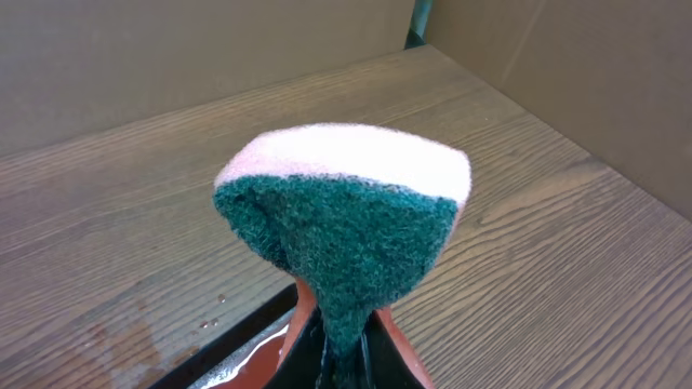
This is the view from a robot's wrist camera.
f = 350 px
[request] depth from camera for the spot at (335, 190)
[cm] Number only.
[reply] 6.4
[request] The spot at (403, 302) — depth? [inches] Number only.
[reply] 13.9
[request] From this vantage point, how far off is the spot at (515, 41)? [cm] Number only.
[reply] 55.5
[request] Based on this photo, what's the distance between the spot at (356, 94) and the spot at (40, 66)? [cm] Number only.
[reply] 40.9
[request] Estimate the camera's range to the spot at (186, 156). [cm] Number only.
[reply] 46.0
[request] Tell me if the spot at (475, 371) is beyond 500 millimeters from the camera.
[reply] No.
